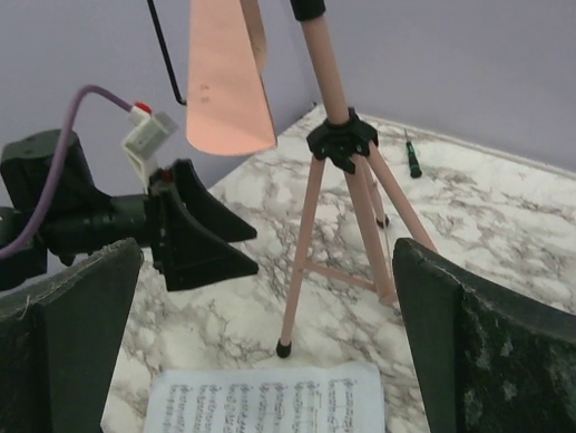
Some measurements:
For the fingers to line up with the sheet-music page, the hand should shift 7 millimetres right.
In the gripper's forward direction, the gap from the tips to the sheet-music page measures 52 millimetres.
